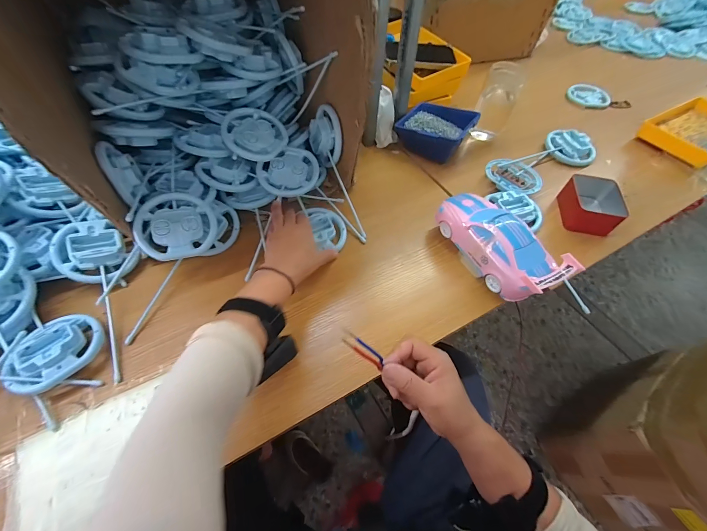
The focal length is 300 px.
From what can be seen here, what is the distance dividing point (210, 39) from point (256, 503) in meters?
0.81

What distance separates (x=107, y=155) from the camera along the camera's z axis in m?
0.42

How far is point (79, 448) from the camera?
33.6cm

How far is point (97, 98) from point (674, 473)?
47.83 inches

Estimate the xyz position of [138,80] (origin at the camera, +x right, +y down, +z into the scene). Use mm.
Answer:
(-301, -258, 417)

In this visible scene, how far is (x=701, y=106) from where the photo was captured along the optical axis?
66.4 centimetres

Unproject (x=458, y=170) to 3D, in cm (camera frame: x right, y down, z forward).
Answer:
(21.3, -19.2, 60.3)

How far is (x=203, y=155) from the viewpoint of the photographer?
0.50m

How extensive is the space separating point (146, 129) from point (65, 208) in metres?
0.19

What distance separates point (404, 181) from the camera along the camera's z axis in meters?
0.61

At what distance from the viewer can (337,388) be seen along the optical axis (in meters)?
0.39

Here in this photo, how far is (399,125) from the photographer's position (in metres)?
0.63

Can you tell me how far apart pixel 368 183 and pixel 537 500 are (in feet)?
1.76

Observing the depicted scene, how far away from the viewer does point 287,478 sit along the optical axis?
3.083ft

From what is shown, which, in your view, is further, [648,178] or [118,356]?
[648,178]

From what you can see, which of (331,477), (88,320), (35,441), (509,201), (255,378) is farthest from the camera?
(331,477)

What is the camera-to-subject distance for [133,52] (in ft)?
1.33

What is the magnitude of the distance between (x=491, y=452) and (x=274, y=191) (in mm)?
465

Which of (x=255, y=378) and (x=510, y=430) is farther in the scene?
(x=510, y=430)

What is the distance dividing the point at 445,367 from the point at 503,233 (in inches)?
8.39

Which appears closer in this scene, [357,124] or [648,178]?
[357,124]

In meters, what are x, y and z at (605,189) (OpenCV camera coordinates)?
(0.452, -0.136, 0.535)

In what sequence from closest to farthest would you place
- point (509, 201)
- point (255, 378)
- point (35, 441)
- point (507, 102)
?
point (255, 378), point (35, 441), point (509, 201), point (507, 102)
